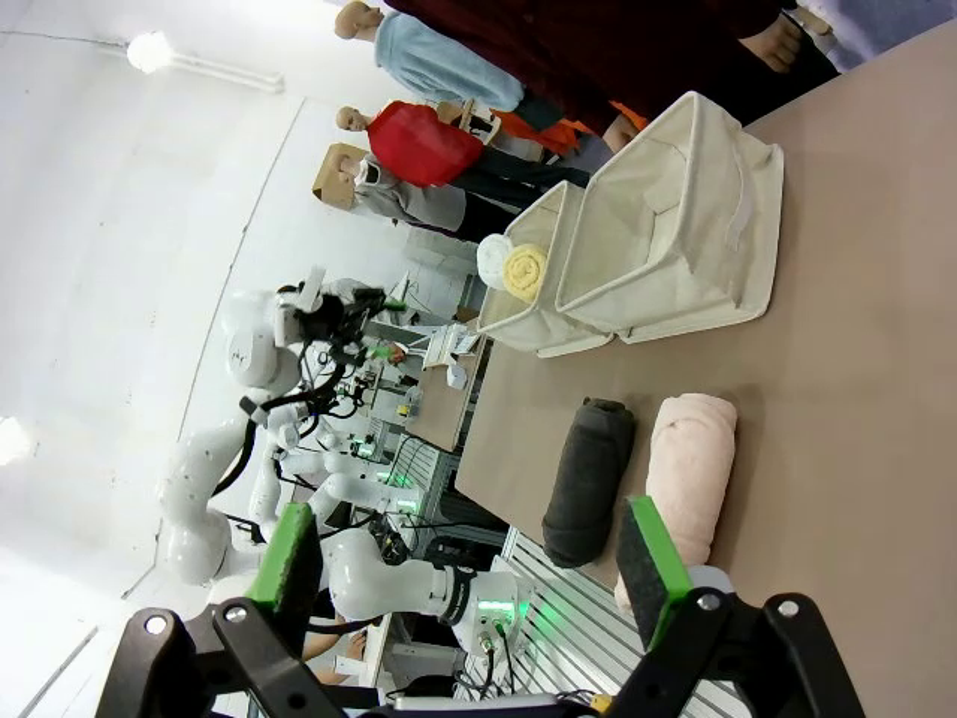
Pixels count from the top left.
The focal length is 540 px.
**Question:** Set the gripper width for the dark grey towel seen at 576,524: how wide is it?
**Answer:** 76mm wide.

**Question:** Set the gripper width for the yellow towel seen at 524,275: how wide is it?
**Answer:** 62mm wide.

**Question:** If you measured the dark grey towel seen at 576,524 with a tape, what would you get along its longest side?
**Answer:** Roughly 208mm.

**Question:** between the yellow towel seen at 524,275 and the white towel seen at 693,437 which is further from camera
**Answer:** The yellow towel.

